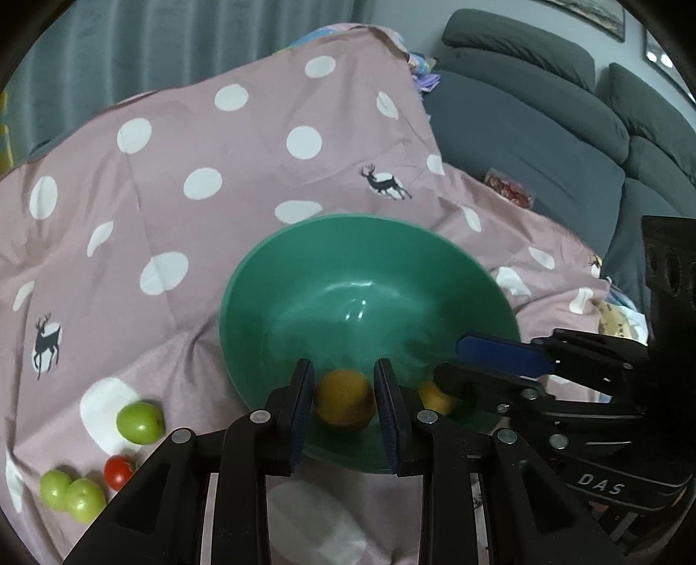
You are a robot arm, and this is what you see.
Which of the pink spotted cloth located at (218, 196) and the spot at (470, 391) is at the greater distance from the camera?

The pink spotted cloth located at (218, 196)

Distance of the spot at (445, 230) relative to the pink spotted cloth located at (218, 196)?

35.5 centimetres

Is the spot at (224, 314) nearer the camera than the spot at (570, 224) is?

Yes

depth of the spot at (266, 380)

18.2 centimetres

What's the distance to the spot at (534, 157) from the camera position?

46.0 centimetres

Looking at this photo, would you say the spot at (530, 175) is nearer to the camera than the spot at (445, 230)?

No

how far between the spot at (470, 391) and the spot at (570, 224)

58.8 centimetres

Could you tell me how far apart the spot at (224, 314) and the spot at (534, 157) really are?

70.2 centimetres

